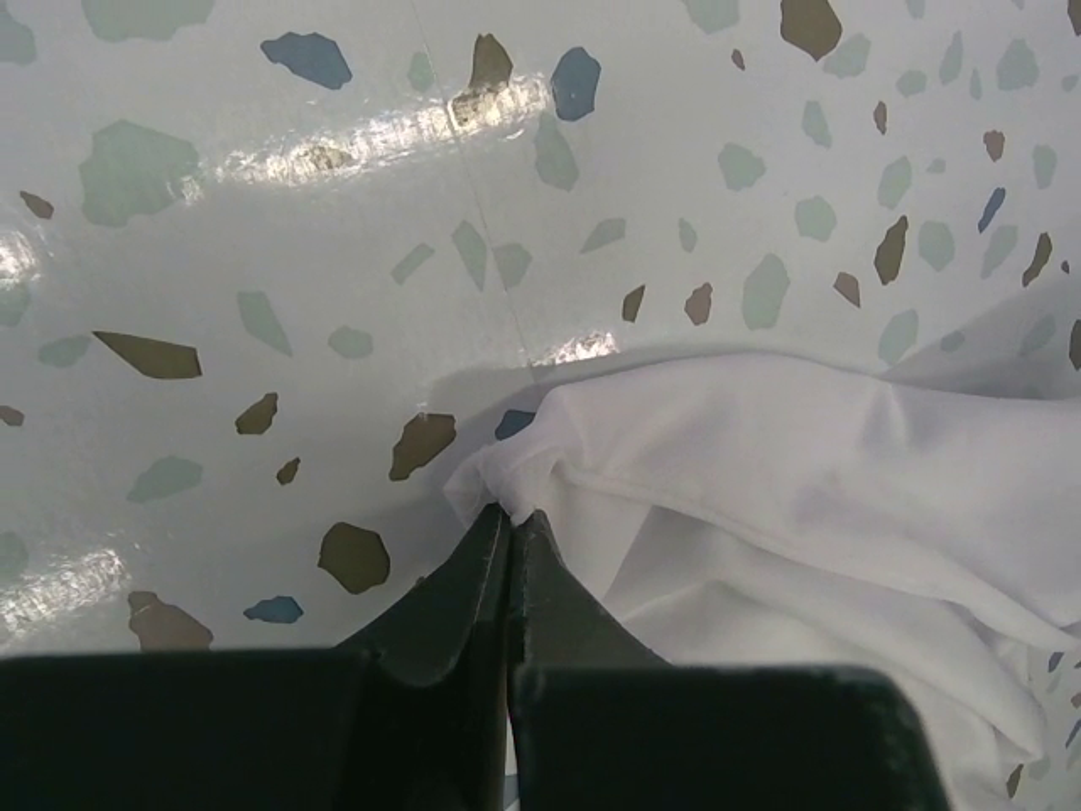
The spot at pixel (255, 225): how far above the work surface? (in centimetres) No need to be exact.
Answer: ~0 cm
